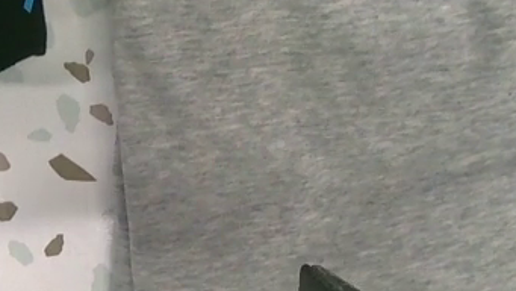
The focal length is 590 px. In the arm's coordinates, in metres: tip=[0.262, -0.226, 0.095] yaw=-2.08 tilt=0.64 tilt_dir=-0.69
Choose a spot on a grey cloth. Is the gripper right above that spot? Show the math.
Grey cloth: at (380, 64)
Going straight down, the gripper lands at: (120, 209)
Gap right in the picture ≈ 0.088 m
Gap up in the picture ≈ 0.051 m
Picture right, in the arm's axes = (cos(yaw), sin(yaw)) = (cos(-2.08), sin(-2.08)) = (-0.487, -0.873)
Picture up, in the arm's axes = (-sin(yaw), cos(yaw)) = (0.873, -0.487)
Move = gap right × picture right + gap up × picture up = 0.088 × (-0.487, -0.873) + 0.051 × (0.873, -0.487) = (0.002, -0.102) m
New position = tip + move = (0.262, -0.226) + (0.002, -0.102) = (0.264, -0.328) m
Distance to move = √(0.002² + (-0.102)²) = 0.102 m
Lined up (within 0.02 m)? 0.102 ≥ 0.02, so no
